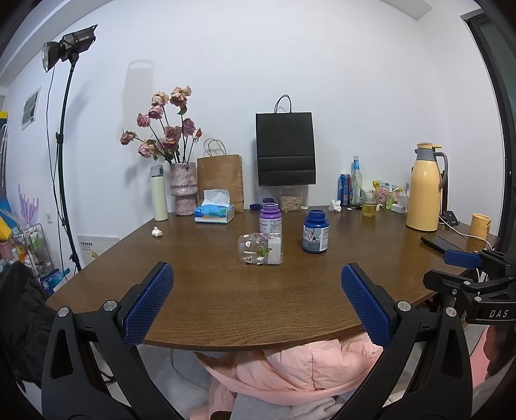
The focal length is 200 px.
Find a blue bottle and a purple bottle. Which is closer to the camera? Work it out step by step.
Blue bottle: pixel (316, 228), depth ≈ 43.6 cm
Purple bottle: pixel (269, 215), depth ≈ 53.0 cm
Comparison: 43.6 < 53.0
Closer to the camera: blue bottle
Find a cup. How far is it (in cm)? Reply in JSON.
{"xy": [370, 196], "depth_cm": 79.9}
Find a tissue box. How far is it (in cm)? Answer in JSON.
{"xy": [208, 213], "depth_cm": 71.0}
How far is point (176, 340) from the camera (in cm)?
19.7
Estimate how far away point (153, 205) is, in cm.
75.5
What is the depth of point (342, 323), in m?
0.22
